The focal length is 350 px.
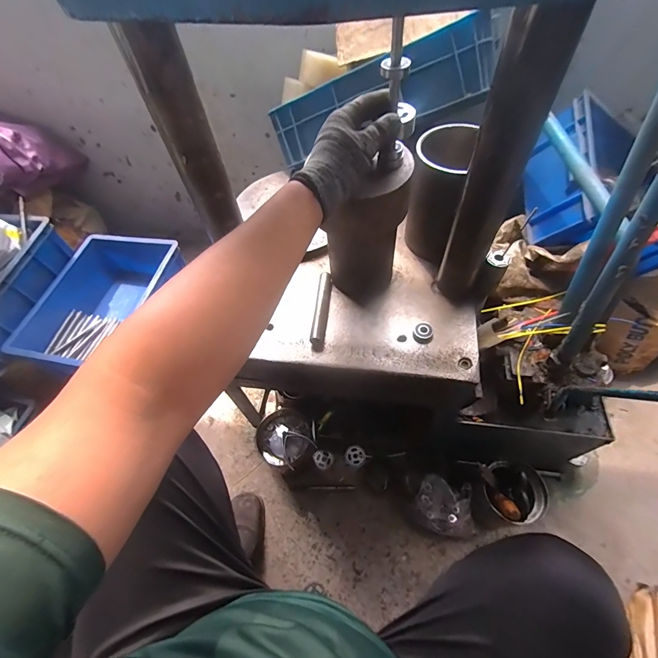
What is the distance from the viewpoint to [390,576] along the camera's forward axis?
2.500ft

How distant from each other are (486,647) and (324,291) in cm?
50.6

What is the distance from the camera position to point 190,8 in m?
0.284

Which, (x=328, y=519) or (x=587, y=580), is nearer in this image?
(x=587, y=580)

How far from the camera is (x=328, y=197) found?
37.7cm

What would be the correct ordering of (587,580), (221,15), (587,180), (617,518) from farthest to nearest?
(617,518) → (587,180) → (587,580) → (221,15)

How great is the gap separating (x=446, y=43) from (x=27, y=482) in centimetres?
77.1

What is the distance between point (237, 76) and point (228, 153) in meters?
0.215

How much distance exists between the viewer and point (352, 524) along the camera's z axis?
0.815 m

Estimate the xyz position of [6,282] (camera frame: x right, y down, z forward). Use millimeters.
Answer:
(-764, -111, 829)

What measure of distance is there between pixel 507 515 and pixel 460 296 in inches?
16.83

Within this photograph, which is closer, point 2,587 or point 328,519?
point 2,587

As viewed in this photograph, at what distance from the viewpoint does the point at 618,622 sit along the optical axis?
1.191 ft

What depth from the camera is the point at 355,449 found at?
89.3 centimetres

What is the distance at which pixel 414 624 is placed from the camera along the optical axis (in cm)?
42.9

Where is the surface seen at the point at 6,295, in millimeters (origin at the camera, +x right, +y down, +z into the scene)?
(-767, -81, 833)

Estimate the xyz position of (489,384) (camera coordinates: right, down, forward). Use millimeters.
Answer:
(310, 107, 676)

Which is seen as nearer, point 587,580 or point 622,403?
point 587,580

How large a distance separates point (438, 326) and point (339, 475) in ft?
1.617

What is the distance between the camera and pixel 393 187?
1.427ft

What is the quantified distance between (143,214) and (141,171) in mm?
244

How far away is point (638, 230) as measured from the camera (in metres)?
0.406

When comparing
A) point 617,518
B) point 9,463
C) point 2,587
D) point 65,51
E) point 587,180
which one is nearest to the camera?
point 2,587
